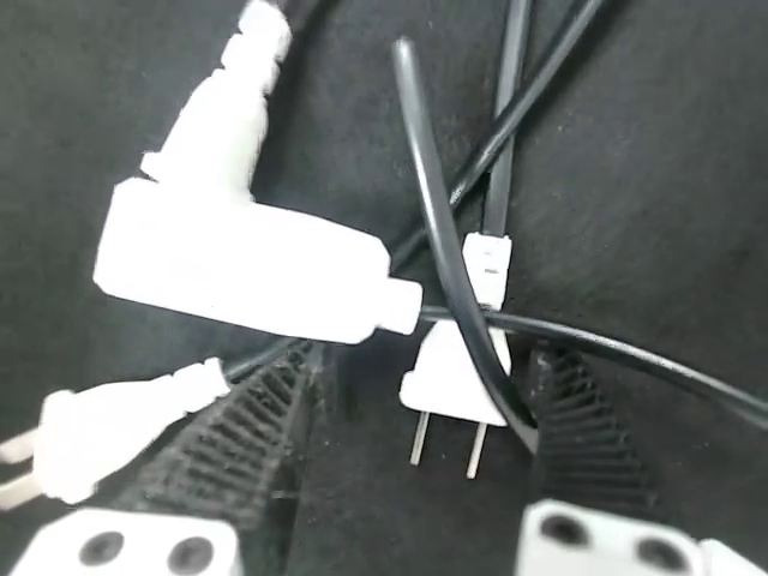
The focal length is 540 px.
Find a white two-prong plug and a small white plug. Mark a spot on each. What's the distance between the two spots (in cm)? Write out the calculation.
White two-prong plug: pixel (444, 384), depth ≈ 11.5 cm
Small white plug: pixel (91, 431), depth ≈ 11.9 cm
Difference across the image ≈ 7.7 cm
Depth difference = 11.9 − 11.5 = 0.4 cm
Total distance = √(difference across the image² + depth difference²) = √(7.7² + 0.4²) = 7.7 cm
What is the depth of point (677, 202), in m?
0.12
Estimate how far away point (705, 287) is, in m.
0.12
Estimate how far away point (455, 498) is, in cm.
13.0
